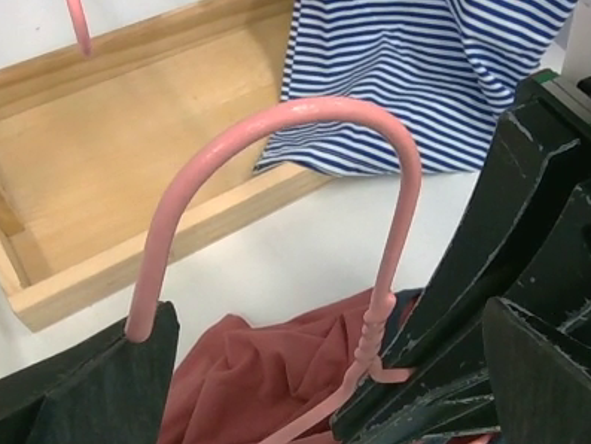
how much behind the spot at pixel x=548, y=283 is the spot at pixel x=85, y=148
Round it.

44 cm.

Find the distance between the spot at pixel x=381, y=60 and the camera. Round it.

60 cm.

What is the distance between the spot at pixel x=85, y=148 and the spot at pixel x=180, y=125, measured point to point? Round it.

10 cm.

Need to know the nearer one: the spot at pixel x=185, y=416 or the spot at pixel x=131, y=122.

The spot at pixel x=185, y=416.

